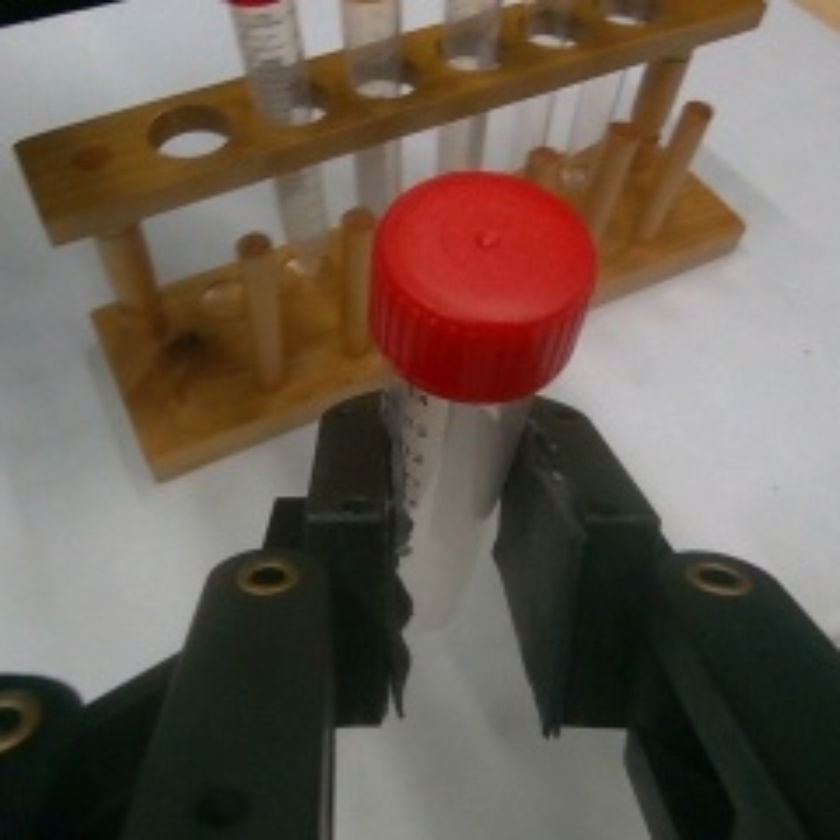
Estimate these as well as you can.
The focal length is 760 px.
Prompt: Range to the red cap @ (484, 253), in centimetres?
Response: Its depth is about 5.6 centimetres.

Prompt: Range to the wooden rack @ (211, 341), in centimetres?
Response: Its depth is about 25.6 centimetres.

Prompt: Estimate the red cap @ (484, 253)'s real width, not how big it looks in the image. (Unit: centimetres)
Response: 1.6 centimetres or so.

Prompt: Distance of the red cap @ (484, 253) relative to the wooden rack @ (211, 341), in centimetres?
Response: Close to 21.0 centimetres.

